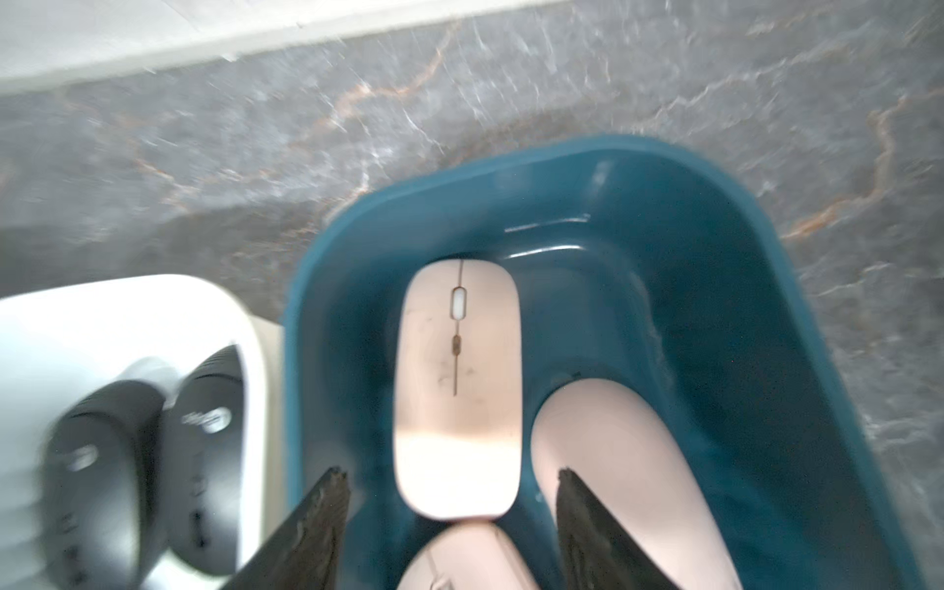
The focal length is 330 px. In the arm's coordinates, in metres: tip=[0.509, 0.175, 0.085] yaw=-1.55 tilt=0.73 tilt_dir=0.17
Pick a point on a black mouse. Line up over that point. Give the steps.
Black mouse: at (103, 539)
Spot straight below the gripper: (469, 455)
Offset right in the image ≈ -0.165 m
Offset up in the image ≈ -0.039 m
Image right, in the arm's axes = (cos(yaw), sin(yaw)) = (cos(-1.55), sin(-1.55)) = (0.021, -1.000)
Image up, in the arm's axes = (-sin(yaw), cos(yaw)) = (1.000, 0.021)
Move = offset right · image right + offset up · image up = -0.165 · (0.021, -1.000) + (-0.039) · (1.000, 0.021) = (-0.042, 0.164) m
Goal = tip + move = (0.509, 0.175) + (-0.042, 0.164) = (0.467, 0.339) m
Distance to move = √((-0.042)² + 0.164²) = 0.169 m
Already lined up (within 0.02 m)? 0.169 ≥ 0.02, so no
